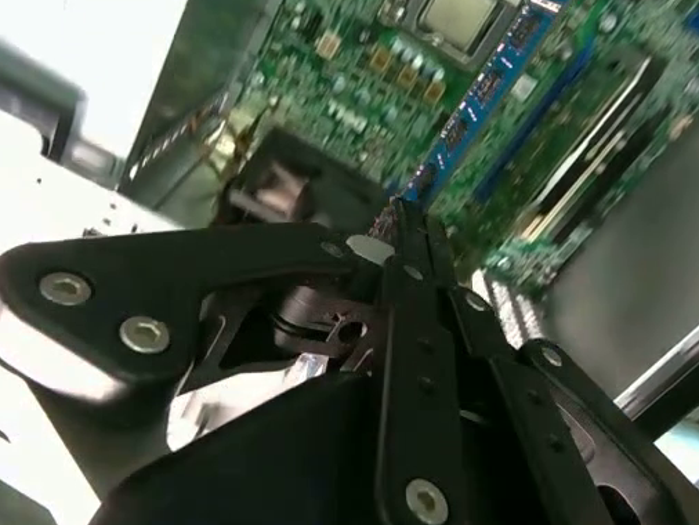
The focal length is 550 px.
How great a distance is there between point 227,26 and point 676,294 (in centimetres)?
25.9

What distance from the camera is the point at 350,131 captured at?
0.347 metres

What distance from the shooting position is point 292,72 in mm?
332

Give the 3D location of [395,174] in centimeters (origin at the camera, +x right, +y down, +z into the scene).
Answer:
(3.0, -5.7, 35.8)

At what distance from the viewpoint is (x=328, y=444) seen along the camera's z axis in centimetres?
7.6

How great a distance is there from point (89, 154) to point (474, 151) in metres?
0.225

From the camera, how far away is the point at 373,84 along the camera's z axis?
0.331m

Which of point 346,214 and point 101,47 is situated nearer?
point 101,47

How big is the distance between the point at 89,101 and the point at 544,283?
307 mm

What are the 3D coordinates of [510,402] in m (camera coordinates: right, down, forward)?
(0.027, 0.024, 0.092)

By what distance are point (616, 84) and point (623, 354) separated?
0.140 m

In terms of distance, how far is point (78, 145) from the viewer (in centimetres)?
21.2

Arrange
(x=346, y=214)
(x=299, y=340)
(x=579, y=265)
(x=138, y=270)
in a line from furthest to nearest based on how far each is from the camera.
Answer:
(x=579, y=265) → (x=346, y=214) → (x=299, y=340) → (x=138, y=270)

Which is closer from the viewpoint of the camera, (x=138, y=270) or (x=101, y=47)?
(x=138, y=270)

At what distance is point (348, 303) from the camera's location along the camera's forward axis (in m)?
0.116

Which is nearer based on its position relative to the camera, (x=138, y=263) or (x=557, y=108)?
(x=138, y=263)

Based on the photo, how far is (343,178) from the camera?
289 millimetres

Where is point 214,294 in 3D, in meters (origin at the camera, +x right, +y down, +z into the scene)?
(-0.022, 0.005, 0.091)

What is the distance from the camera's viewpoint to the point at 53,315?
71 millimetres

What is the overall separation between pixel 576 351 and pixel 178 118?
0.847ft

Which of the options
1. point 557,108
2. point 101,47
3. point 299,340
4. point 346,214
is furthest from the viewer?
point 557,108

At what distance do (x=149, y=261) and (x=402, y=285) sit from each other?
0.052 m

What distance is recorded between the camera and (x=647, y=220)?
32.3 cm
